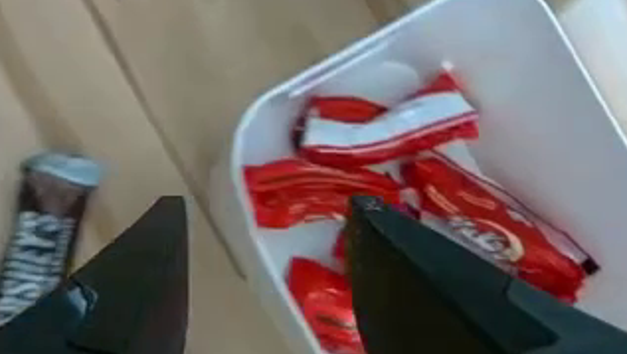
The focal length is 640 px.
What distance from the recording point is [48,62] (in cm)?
25.2

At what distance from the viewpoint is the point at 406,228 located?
0.311 ft

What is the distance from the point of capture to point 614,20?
37.0 centimetres

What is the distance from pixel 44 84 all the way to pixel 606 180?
22.6cm

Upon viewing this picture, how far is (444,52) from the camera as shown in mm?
291

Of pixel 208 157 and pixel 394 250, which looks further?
pixel 208 157

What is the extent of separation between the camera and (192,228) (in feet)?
0.881

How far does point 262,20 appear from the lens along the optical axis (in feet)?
0.953

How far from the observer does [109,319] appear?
6.4 centimetres

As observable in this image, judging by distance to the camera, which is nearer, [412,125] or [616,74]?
[412,125]

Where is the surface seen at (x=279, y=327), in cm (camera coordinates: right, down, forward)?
(-1.5, 6.2, 27.7)

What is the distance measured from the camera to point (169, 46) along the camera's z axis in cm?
27.3

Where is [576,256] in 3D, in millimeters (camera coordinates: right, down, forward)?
(110, 33, 295)

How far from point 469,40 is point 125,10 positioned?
0.482 feet

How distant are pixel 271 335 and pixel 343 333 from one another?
30 millimetres

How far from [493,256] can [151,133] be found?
0.509ft

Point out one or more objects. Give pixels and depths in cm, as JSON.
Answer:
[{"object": "white bin", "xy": [622, 184], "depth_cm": 26.3}]

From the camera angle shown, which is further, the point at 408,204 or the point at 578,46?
the point at 578,46
